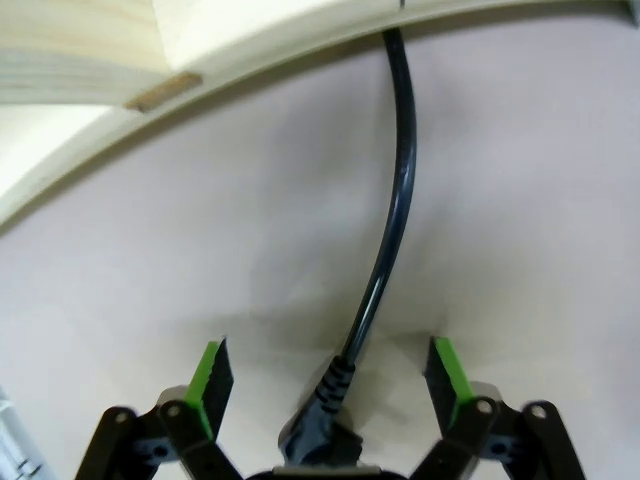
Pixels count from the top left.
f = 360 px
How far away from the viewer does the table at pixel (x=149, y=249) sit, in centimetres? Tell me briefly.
Relative to the camera, the table at pixel (x=149, y=249) sits at a depth of 16.6 cm.
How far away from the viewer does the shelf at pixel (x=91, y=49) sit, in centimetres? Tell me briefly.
Relative to the camera, the shelf at pixel (x=91, y=49) sits at a depth of 4.9 cm.
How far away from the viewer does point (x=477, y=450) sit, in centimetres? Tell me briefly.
Relative to the camera, point (x=477, y=450) sits at a depth of 7.4 cm.
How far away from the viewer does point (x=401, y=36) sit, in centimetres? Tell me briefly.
Relative to the camera, point (x=401, y=36) sits at a depth of 11.5 cm.
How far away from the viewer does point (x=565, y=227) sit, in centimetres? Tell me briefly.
Relative to the camera, point (x=565, y=227) sits at a depth of 12.3 cm.
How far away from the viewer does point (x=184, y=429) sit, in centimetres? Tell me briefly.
Relative to the camera, point (x=184, y=429) sits at a depth of 8.6 cm.
